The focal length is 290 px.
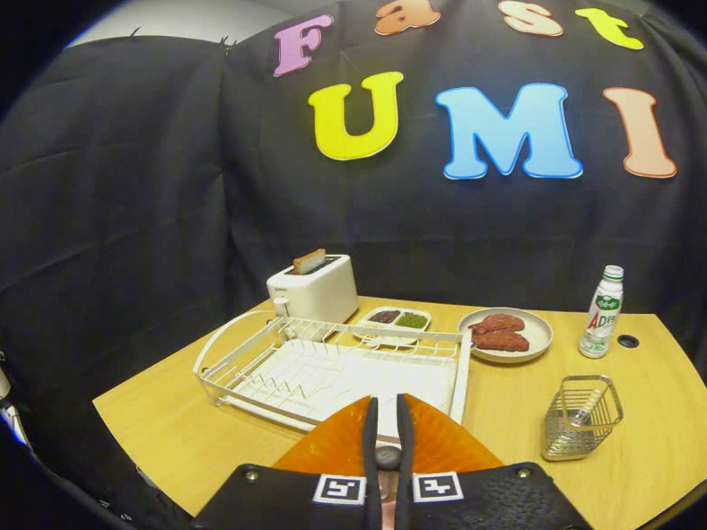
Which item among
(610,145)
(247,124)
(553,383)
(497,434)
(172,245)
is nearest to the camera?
(497,434)

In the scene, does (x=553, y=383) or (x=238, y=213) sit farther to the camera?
(x=238, y=213)

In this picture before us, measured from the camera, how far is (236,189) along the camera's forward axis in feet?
3.482

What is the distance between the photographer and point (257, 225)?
1057mm

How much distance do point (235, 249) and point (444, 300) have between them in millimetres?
811

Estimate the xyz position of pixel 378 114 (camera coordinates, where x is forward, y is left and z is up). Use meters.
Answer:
(0.745, -0.056, 0.501)

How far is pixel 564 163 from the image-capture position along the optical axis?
0.532 m

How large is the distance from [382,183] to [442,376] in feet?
1.961

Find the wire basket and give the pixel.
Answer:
(581,418)

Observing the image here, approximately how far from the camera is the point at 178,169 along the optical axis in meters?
0.863

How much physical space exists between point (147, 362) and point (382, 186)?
1.020m

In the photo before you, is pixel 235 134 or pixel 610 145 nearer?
pixel 610 145

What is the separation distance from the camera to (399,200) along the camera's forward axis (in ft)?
2.572

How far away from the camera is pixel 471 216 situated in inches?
27.48

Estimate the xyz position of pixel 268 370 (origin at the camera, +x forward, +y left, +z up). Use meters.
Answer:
(0.519, 0.169, -0.230)

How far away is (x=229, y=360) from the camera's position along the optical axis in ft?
1.517

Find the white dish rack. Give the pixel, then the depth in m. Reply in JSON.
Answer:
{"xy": [334, 369], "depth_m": 0.507}

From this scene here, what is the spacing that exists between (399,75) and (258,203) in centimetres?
68.9

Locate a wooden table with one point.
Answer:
[642,449]

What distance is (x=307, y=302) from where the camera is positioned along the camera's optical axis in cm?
61.0
